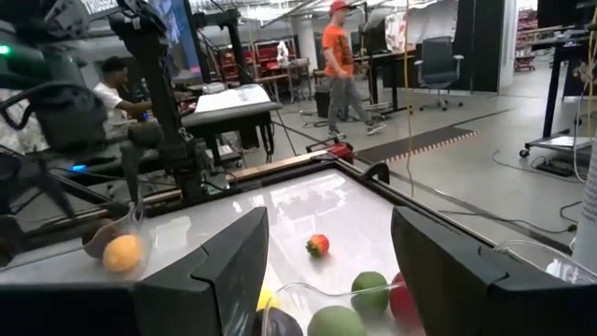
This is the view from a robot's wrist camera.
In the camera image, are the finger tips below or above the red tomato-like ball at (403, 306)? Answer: The finger tips appear above the red tomato-like ball at (403, 306) in the camera image.
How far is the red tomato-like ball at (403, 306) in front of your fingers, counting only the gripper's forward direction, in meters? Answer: Counting only the direction the gripper points, the red tomato-like ball at (403, 306) is ahead of the jaw tips by 0.157 m.
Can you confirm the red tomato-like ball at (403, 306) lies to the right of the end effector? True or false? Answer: true
